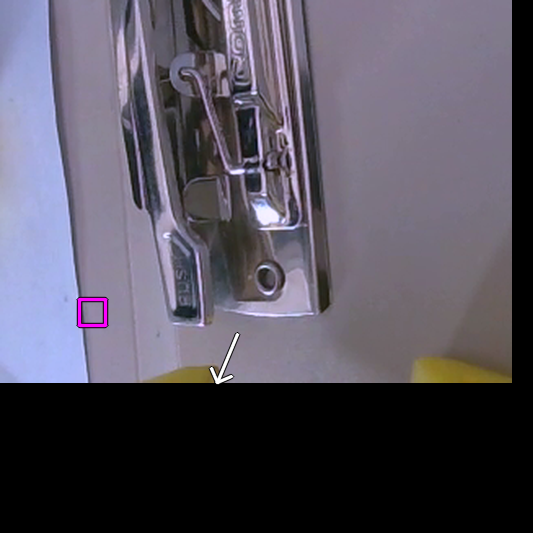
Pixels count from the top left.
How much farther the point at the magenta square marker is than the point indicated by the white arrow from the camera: 0.058 m.
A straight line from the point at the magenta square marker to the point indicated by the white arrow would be 0.066 m long.
